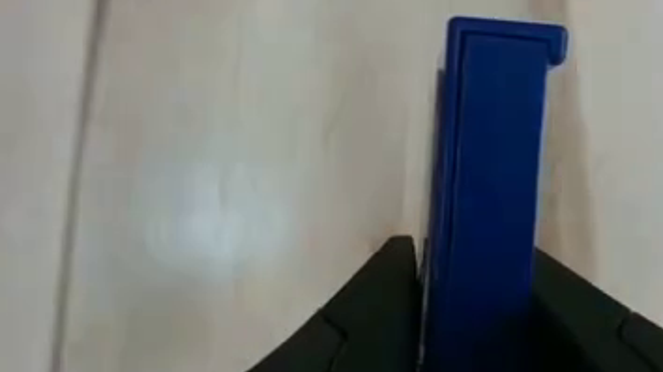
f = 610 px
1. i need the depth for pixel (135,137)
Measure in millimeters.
Around 170 millimeters.
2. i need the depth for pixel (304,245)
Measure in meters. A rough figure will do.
Approximately 0.17 meters.
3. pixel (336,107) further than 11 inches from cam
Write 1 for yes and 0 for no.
0
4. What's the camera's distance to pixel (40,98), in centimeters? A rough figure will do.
It's 17 centimeters away.
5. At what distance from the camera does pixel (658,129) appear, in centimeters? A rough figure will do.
It's roughly 17 centimeters from the lens.
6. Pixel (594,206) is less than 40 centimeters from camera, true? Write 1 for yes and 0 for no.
1
